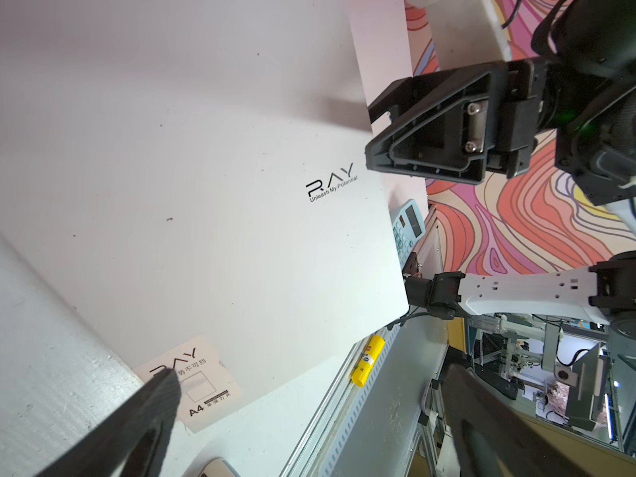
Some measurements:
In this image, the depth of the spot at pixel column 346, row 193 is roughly 205 mm.
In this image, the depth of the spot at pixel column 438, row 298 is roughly 550 mm.
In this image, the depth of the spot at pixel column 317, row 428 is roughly 426 mm.
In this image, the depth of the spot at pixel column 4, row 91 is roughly 129 mm.
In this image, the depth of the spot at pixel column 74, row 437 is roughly 187 mm.
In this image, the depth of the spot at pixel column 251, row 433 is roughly 321 mm.
